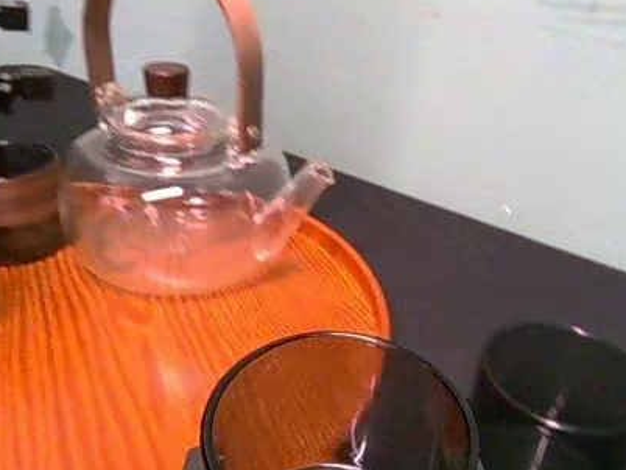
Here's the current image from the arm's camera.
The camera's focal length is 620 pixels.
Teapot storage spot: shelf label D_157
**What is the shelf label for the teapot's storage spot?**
D_157

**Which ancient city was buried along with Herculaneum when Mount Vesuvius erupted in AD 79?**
Pompeii

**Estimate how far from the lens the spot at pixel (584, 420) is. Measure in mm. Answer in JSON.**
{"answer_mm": 266}

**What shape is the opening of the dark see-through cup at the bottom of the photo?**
Round

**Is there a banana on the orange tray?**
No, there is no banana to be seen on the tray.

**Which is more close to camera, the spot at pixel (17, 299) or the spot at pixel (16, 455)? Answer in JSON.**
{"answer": "spot at pixel (16, 455)"}

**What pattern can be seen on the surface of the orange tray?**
It has a wood-grain pattern of darker lines.

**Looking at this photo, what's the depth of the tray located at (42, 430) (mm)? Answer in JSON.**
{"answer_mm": 263}

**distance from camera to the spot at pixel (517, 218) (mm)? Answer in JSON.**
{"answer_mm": 475}

